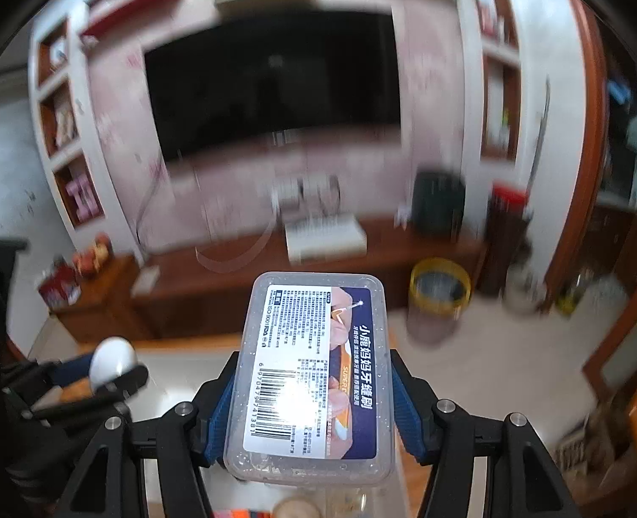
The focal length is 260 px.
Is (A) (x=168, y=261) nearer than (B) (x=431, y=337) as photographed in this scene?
No

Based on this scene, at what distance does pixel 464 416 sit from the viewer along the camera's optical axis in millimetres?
62

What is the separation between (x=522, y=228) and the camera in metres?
0.887

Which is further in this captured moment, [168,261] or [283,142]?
[168,261]

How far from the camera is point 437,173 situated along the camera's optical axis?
0.974m

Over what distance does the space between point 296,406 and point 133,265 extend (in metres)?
1.311

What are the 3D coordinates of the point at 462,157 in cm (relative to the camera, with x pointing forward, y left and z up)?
(103.5, -67.0, 49.5)

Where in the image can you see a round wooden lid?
(296, 517)

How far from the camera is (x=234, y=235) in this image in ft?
4.009

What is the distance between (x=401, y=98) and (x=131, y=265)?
56.87 inches

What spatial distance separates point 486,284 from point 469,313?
172 millimetres

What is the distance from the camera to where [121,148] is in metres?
0.878

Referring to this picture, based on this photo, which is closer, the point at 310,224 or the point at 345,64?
the point at 345,64

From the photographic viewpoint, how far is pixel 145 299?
0.928 metres

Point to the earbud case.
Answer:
[112, 361]

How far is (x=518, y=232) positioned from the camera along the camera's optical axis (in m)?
0.901

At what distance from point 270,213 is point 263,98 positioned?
21.03 inches

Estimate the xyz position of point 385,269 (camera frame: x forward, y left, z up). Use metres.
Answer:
(0.982, -0.257, -0.037)

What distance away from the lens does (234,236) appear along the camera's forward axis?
122.2 centimetres
